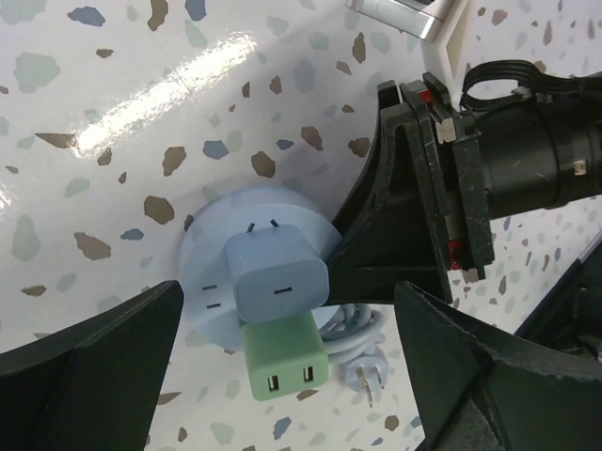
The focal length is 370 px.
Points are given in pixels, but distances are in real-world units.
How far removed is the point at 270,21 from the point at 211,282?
0.541 ft

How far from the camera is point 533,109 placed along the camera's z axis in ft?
0.539

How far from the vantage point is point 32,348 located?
0.271 ft

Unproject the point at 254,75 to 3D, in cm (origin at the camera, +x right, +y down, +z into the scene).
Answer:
(-3.3, -9.6, 22.9)

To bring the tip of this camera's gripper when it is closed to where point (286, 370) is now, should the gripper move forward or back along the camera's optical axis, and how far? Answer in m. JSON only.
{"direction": "forward", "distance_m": 0.029}

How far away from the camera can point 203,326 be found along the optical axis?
207 mm

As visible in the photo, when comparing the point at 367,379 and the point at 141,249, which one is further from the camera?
the point at 367,379

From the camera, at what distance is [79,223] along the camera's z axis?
198 millimetres

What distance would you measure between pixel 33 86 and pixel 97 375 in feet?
0.540

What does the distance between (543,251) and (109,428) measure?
0.436 meters

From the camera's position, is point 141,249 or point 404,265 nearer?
point 404,265

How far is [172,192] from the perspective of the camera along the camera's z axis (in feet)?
0.714

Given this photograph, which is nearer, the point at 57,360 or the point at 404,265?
the point at 57,360

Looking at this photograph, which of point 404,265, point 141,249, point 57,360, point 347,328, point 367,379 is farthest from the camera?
point 367,379

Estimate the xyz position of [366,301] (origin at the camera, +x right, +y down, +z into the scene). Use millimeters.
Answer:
(33, 41, 205)

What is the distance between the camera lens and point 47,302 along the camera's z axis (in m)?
0.197

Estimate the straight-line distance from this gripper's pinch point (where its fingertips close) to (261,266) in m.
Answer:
0.023

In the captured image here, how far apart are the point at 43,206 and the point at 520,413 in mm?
220

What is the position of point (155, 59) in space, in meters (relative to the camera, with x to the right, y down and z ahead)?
(-0.085, -0.095, 0.203)

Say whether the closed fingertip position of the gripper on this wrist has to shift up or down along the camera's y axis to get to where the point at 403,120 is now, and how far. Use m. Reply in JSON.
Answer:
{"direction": "up", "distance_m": 0.067}

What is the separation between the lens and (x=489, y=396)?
0.073m

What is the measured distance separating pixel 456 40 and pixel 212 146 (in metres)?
0.144

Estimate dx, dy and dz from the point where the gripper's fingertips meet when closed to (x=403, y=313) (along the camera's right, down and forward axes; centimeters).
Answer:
(4.4, 0.7, -1.3)

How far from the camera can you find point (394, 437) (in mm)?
335

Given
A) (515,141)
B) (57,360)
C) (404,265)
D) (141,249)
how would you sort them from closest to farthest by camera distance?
(57,360) → (515,141) → (404,265) → (141,249)

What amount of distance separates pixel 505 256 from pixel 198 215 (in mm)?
308

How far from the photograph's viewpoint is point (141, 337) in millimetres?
112
